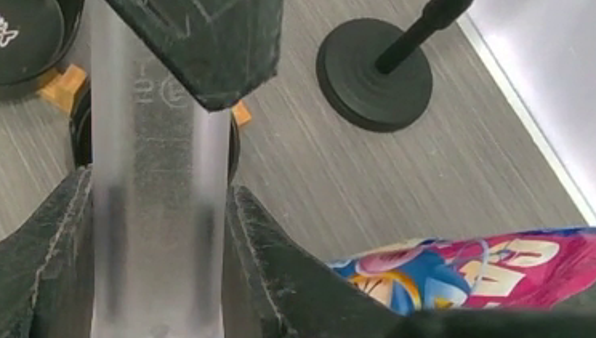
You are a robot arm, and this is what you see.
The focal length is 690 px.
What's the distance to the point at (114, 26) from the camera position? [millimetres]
about 114 mm
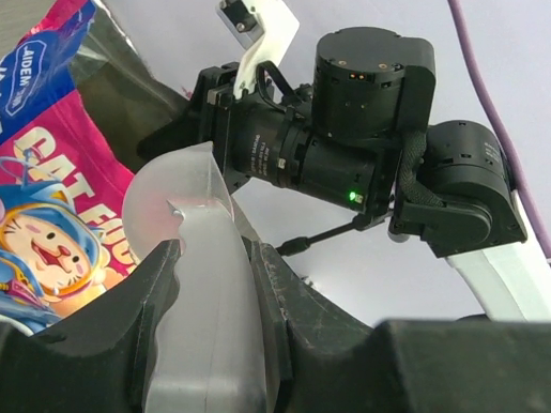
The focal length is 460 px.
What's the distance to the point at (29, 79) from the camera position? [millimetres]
about 306 mm
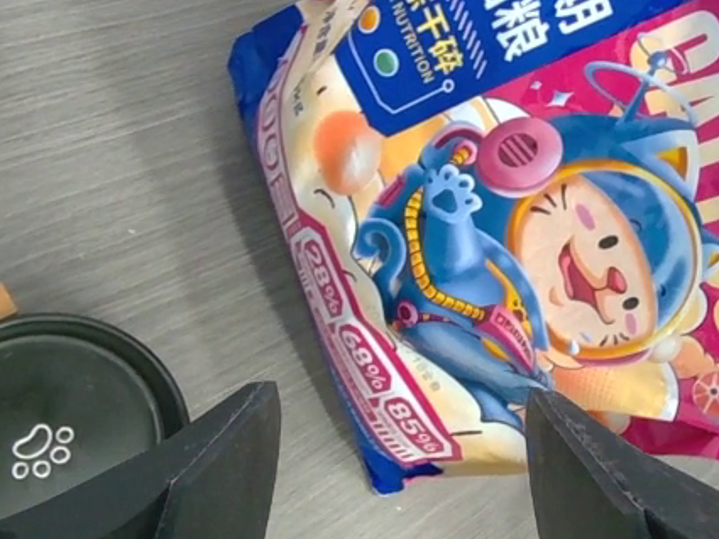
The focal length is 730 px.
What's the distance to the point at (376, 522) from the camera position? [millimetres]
about 458 mm
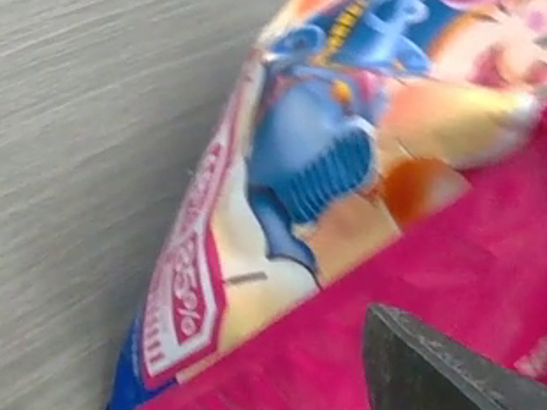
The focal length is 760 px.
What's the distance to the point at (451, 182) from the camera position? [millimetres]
about 194 mm
